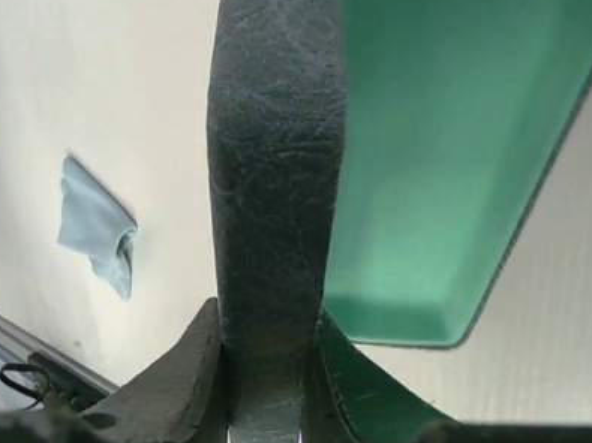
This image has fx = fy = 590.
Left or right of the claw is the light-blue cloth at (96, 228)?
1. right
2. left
2.
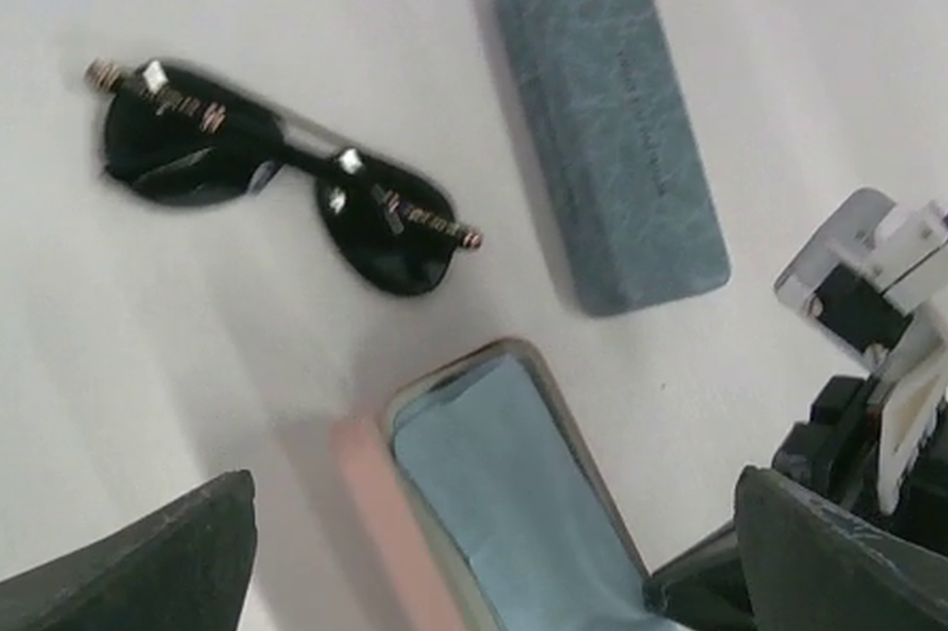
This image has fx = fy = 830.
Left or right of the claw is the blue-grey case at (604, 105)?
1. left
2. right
2.
